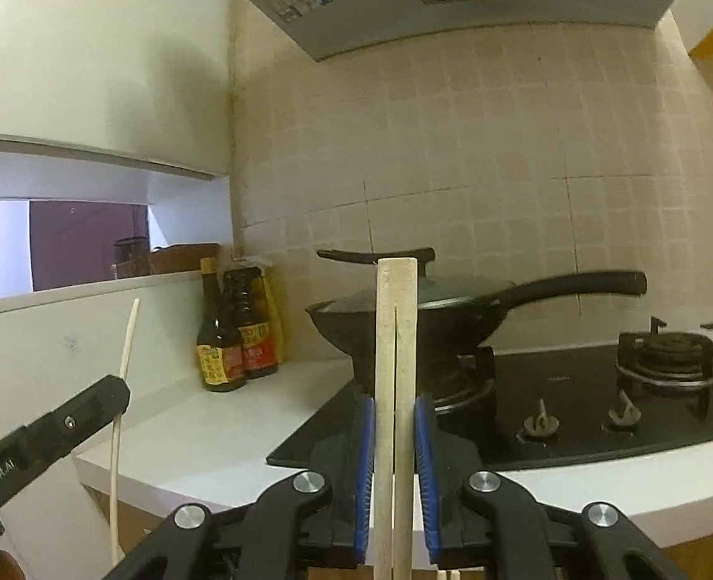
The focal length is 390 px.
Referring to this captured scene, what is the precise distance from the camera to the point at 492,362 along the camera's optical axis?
558mm

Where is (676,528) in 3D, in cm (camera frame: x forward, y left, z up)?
(18.9, -26.5, -19.8)

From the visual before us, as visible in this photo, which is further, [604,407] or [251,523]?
[604,407]

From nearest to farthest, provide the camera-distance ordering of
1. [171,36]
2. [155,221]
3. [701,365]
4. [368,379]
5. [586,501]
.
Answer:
[586,501] < [701,365] < [368,379] < [171,36] < [155,221]

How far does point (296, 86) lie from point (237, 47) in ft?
0.965

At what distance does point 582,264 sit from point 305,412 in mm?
645

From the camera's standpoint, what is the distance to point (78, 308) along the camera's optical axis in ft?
1.718

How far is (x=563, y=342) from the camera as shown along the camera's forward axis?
2.484 ft

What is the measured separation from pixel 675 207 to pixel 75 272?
198.6cm

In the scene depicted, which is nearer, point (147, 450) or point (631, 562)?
point (631, 562)

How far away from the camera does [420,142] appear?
828mm

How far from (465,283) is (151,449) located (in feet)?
1.717

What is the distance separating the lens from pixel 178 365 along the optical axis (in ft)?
2.421

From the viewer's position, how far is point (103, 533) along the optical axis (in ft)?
1.485

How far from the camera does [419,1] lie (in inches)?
27.45

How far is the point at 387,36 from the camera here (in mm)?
806

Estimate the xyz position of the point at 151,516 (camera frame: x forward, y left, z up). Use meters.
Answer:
(0.400, 0.287, -0.296)

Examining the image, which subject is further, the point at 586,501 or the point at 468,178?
the point at 468,178

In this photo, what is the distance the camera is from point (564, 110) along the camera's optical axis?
710mm

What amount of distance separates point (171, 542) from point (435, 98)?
0.922 metres

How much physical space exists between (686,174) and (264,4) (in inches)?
39.25

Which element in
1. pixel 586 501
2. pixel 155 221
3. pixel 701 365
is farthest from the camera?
pixel 155 221

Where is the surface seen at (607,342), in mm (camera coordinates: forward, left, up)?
(698, -540, -108)
